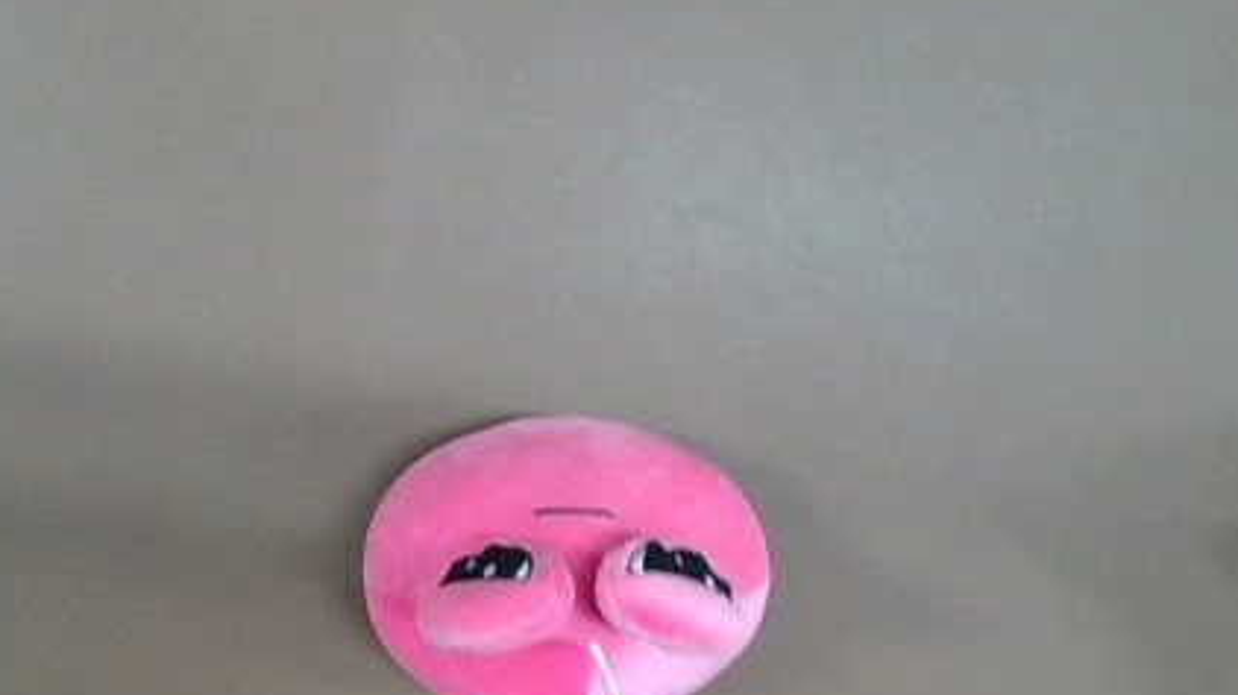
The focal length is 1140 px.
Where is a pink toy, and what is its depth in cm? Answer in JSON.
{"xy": [567, 570], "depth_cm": 44.4}
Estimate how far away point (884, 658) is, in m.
0.619
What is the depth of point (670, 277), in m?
0.581
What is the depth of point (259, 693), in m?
0.627
